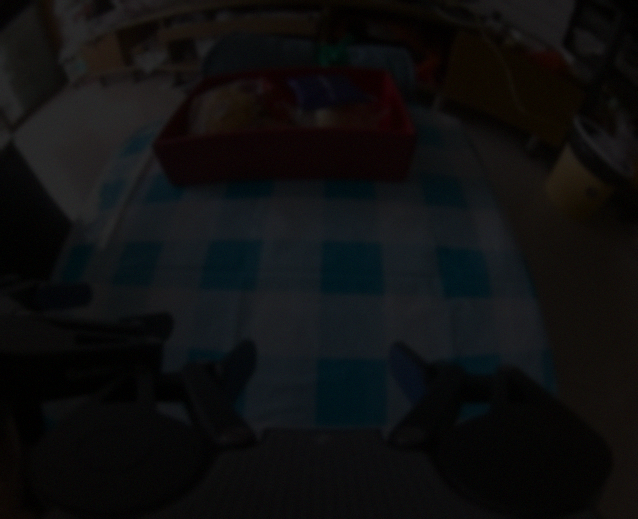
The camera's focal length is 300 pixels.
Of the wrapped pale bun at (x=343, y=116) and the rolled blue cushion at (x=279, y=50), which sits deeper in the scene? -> The rolled blue cushion.
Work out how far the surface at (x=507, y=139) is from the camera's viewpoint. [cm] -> 85.1 cm.
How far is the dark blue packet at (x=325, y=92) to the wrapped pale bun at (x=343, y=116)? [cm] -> 3.5 cm.
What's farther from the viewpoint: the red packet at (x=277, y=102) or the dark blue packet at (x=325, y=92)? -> The red packet.
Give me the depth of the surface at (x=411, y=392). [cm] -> 10.1 cm.
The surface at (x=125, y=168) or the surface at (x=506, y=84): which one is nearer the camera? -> The surface at (x=125, y=168).
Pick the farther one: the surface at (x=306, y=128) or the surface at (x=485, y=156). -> The surface at (x=485, y=156).
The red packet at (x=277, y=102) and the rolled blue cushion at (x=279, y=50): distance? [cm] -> 14.8 cm.
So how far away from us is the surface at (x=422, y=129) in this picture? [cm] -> 36.9 cm.
